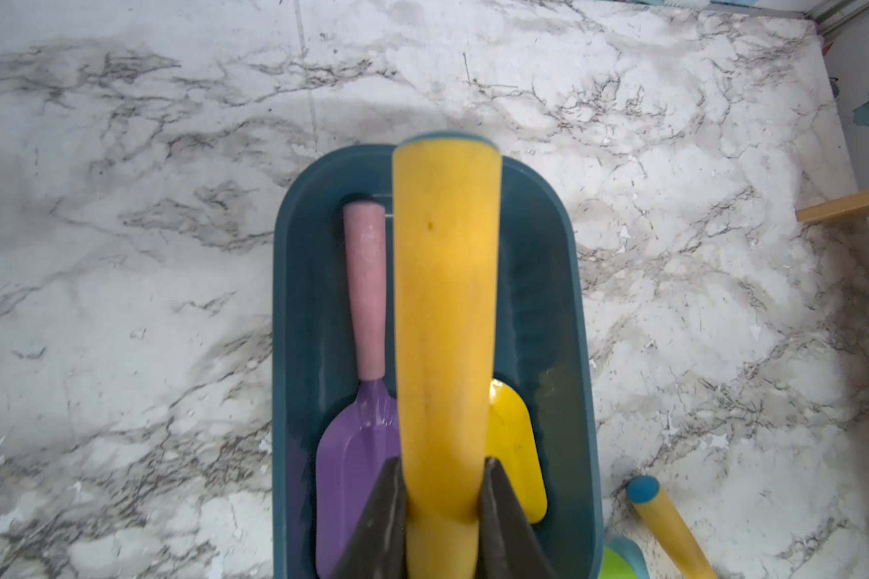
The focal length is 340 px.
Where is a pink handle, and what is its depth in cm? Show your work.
Position in the image: (364, 215)
Edge pixels: (363, 200), (370, 380)
Size in pixels = √((370 − 363)² + (380 − 200)²) = 180 px
True size ≈ 10.2 cm
Depth = focal length × true size / size in pixels = 340 × 10.2 / 180 = 19.3 cm
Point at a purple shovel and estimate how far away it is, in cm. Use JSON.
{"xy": [360, 439], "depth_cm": 21.1}
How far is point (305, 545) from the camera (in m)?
0.178
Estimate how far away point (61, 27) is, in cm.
20.3
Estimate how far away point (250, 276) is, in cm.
21.3
